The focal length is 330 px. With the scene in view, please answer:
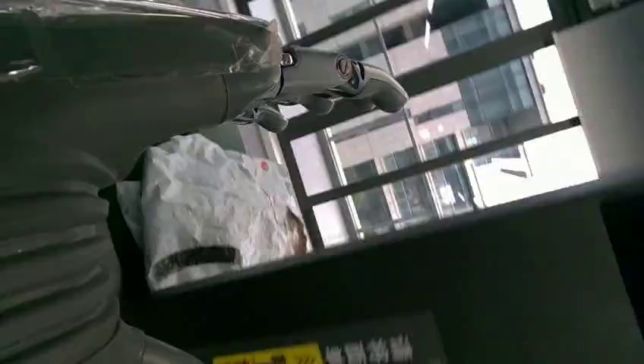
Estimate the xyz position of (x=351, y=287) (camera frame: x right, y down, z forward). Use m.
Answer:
(0.020, 0.068, 0.215)

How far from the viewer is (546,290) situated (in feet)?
0.610

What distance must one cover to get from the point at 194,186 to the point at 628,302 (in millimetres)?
389

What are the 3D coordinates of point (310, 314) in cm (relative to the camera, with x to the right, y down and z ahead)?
(-0.7, 9.0, 22.5)

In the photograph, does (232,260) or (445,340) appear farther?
(232,260)

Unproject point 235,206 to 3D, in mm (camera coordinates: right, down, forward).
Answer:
(-111, 30, 424)

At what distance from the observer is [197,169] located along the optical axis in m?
0.410

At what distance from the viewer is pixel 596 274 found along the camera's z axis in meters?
0.180

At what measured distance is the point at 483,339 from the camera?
0.196 m

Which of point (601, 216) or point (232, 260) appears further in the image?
point (232, 260)

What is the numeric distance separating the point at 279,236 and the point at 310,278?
0.917ft

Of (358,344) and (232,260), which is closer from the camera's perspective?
(358,344)

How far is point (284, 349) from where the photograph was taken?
23.2cm

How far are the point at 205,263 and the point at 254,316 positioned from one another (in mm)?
148

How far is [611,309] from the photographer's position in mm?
179

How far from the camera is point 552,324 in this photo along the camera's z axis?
0.186 m

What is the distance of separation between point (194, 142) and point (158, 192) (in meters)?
0.094

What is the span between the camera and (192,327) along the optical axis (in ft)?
0.827

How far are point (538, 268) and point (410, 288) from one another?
7.3 cm

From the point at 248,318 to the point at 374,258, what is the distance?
104 mm

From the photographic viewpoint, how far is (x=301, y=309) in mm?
226
